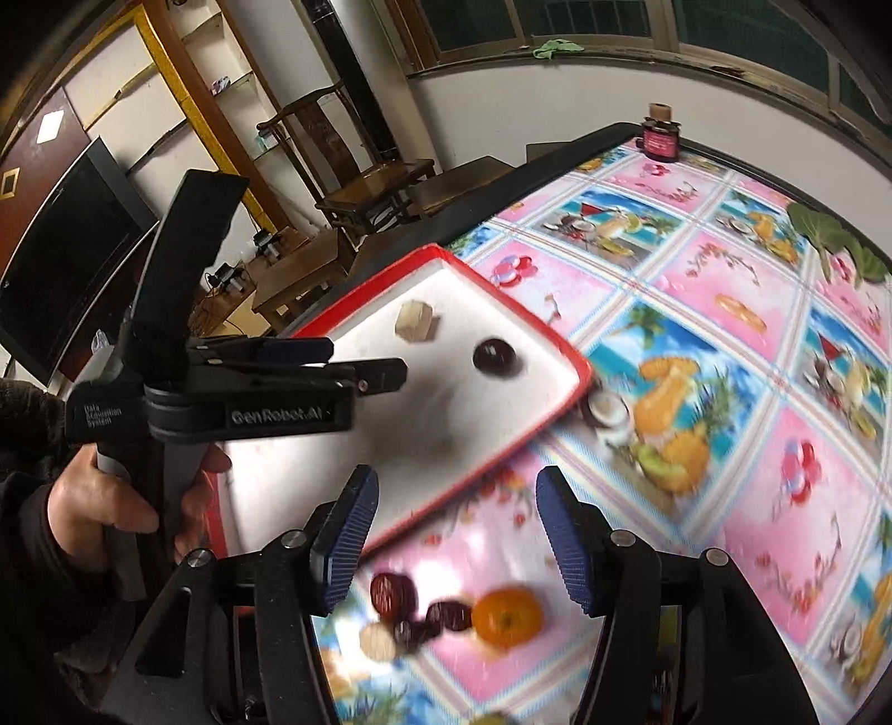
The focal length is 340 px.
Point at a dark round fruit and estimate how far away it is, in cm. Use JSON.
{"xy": [494, 356], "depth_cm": 22.5}
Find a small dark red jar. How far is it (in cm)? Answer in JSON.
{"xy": [660, 134], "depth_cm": 32.2}
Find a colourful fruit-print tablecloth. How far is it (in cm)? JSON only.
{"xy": [724, 290], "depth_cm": 22.3}
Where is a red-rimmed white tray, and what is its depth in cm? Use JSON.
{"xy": [523, 318], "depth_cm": 24.0}
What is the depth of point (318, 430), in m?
0.12
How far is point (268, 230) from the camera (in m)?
1.45
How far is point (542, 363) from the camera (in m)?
0.24
